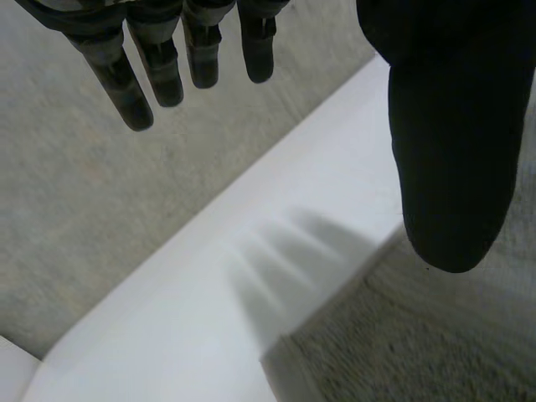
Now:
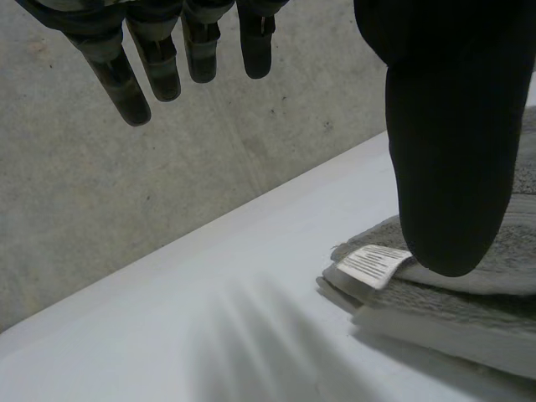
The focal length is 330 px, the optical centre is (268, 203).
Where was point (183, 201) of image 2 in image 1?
[211, 150]
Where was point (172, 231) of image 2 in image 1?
[207, 189]
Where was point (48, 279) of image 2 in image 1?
[85, 275]
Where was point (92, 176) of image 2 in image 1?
[96, 144]
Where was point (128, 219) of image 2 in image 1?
[153, 186]
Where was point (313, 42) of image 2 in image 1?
out of view
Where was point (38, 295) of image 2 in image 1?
[80, 295]
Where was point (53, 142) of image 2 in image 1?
[35, 113]
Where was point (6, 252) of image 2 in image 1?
[27, 257]
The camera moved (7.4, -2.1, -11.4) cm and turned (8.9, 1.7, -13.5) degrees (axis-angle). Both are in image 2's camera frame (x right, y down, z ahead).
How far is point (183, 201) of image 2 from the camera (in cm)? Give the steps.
Same point in image 1: (211, 150)
Lens distortion: small
With the camera's turn undone = (211, 150) rotated by (-8.9, -1.7, 13.5) degrees = (210, 188)
Parallax in x = 210 − 183 = 27 px
Pixels from centre = 210 − 268 = -58 px
Depth = (focal length × move right − pixels from centre × move ahead) ÷ parallax = (330 × 7.4 − (-58) × (-11.4)) ÷ 27 = (2442 − 661.2) ÷ 27 = 1780.8 ÷ 27 = 66.0 cm
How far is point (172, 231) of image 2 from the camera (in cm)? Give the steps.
Same point in image 1: (207, 189)
Lens distortion: small
With the camera's turn undone = (207, 189) rotated by (-8.9, -1.7, 13.5) degrees = (196, 225)
Parallax in x = 196 − 172 = 24 px
Pixels from centre = 196 − 268 = -72 px
Depth = (focal length × move right − pixels from centre × move ahead) ÷ parallax = (330 × 7.4 − (-72) × (-11.4)) ÷ 24 = (2442 − 820.8) ÷ 24 = 1621.2 ÷ 24 = 67.5 cm
